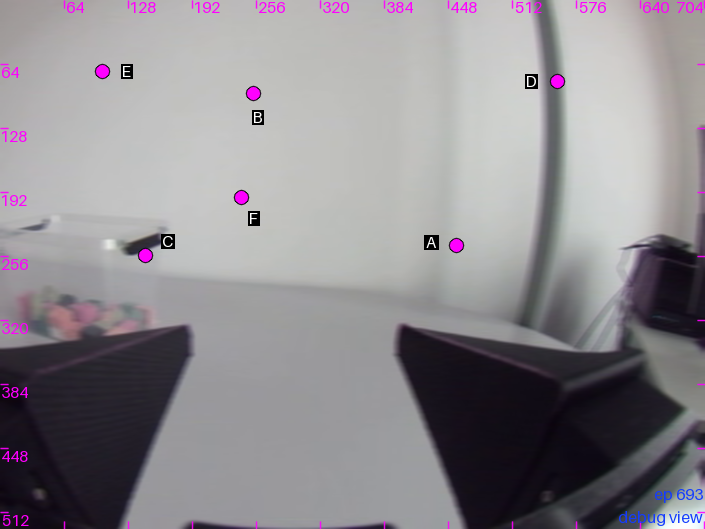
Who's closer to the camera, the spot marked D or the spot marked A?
spot marked D
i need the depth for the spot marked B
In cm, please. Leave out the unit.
68.2
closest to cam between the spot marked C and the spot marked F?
spot marked C
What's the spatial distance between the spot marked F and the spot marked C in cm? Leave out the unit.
36.8
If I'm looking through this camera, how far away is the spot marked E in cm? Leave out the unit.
57.7
